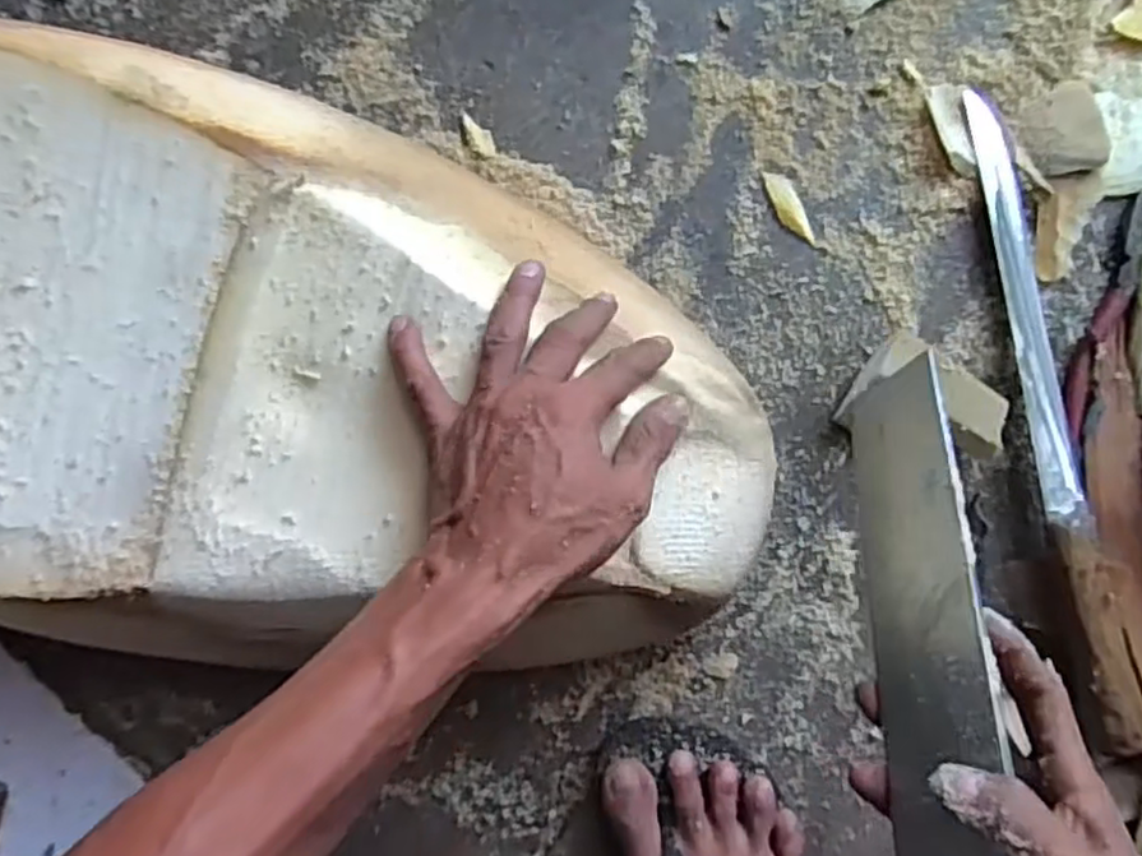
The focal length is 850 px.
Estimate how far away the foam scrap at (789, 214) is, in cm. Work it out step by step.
Endpoints: (775, 172), (806, 244)
Real span ≈ 5.4 cm
Span in the image = √((806 − 775)² + (244 − 172)²) = 78 px
Depth = focal length × real span ÷ span in the image = 850 × 5.4 ÷ 78 = 58.8 cm
